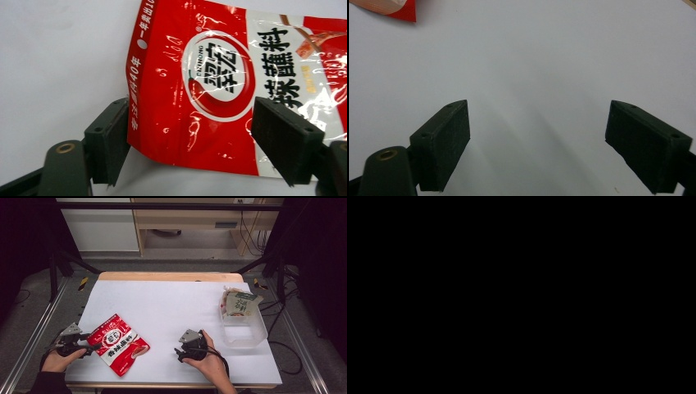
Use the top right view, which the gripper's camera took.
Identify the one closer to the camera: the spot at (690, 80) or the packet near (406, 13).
the packet near (406, 13)

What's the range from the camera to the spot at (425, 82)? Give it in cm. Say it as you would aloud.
thirteen centimetres

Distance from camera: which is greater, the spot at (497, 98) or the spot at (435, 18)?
the spot at (435, 18)

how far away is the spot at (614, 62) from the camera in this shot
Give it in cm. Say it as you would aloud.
nineteen centimetres

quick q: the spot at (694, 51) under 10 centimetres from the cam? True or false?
false

